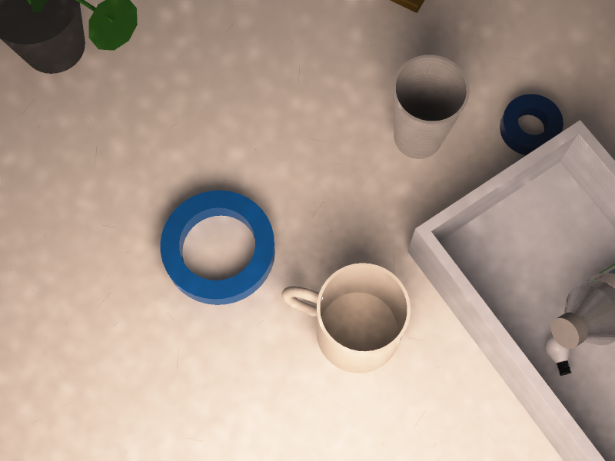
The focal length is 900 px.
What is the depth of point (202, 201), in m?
0.914
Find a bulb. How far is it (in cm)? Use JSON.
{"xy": [558, 355], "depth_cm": 86.4}
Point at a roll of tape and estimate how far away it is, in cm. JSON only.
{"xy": [536, 110], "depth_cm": 95.5}
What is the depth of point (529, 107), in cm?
95.1
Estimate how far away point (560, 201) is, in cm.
93.4
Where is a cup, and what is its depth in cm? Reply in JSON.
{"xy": [427, 100], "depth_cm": 93.5}
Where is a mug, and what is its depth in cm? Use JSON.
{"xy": [357, 316], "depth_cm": 89.6}
